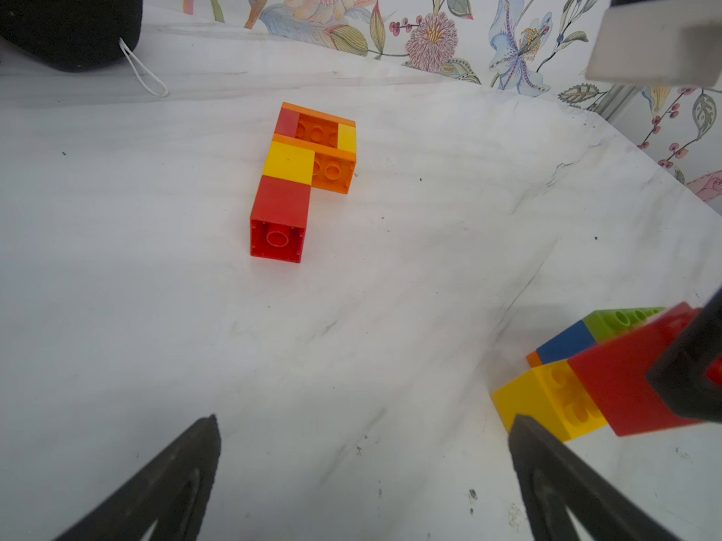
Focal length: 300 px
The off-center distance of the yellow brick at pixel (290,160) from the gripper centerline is 52 millimeters left.
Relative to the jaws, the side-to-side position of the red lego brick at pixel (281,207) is 51 millimeters left.
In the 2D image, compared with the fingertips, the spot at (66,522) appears lower.
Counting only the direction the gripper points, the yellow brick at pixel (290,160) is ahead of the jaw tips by 156 millimeters.
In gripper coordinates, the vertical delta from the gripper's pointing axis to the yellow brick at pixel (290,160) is 53 millimeters up.
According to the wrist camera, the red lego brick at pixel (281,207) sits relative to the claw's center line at 34 millimeters up.
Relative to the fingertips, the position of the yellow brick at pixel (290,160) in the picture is higher.
